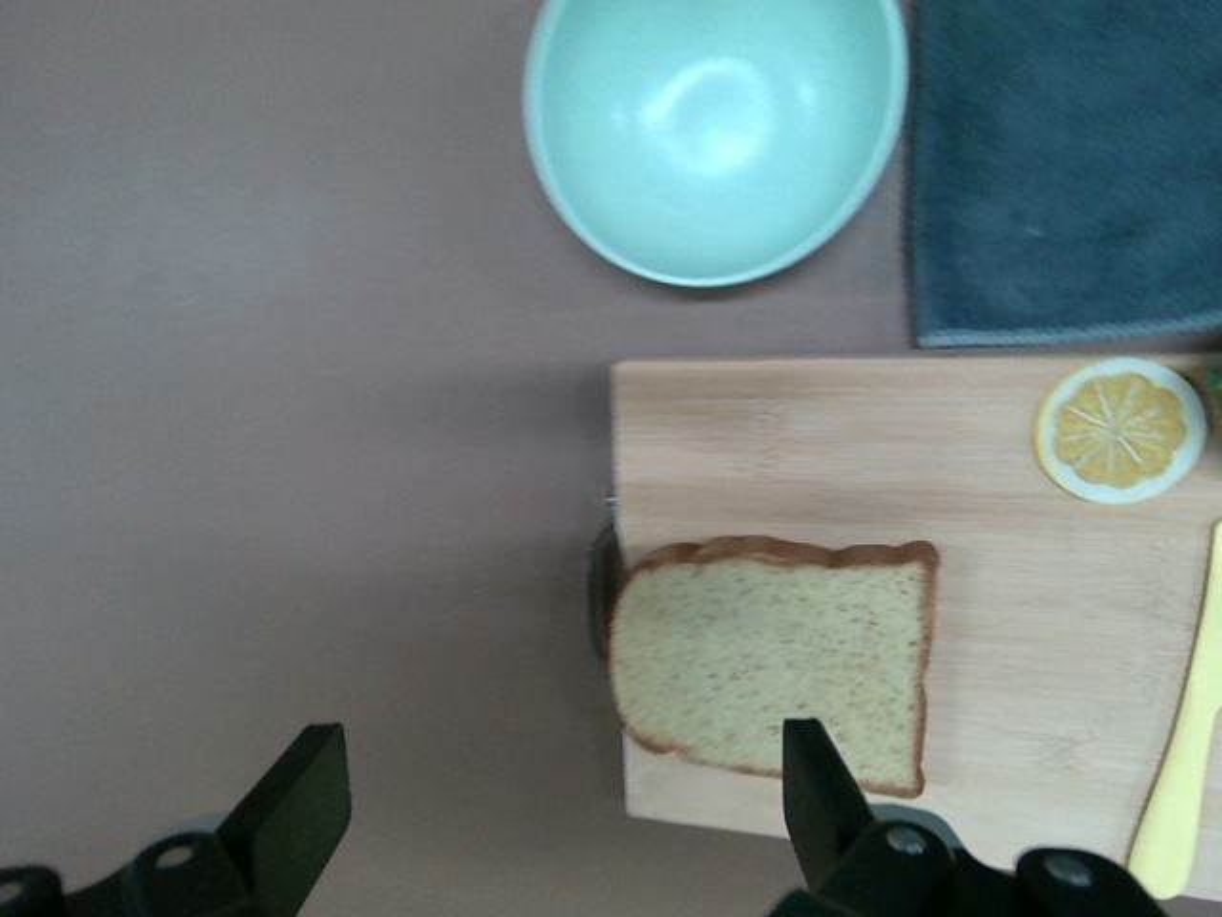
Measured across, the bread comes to 13.9 centimeters.
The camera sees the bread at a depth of 33.2 centimeters.
